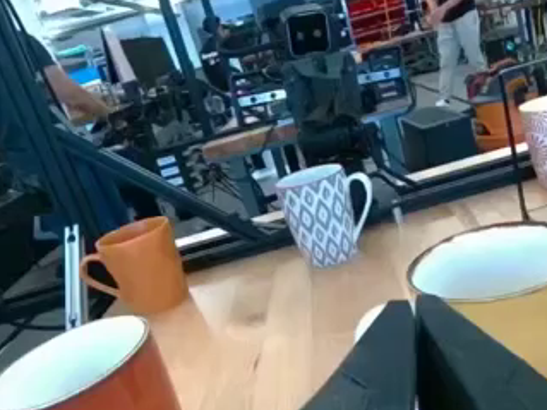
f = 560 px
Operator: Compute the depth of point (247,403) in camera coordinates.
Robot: Point (247,403) is at a depth of 43.9 centimetres.
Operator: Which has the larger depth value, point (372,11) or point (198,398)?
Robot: Between point (372,11) and point (198,398), the one lying at greater depth is point (372,11).
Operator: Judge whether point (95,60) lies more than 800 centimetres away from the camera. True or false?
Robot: false
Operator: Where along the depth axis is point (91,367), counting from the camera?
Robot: From where the picture was taken, point (91,367) is about 32.3 centimetres away.
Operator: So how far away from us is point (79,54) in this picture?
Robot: Measured from the camera, point (79,54) is 481.9 centimetres away.
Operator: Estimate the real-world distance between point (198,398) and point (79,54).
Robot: The 3D distance between point (198,398) and point (79,54) comes to 478.1 centimetres.
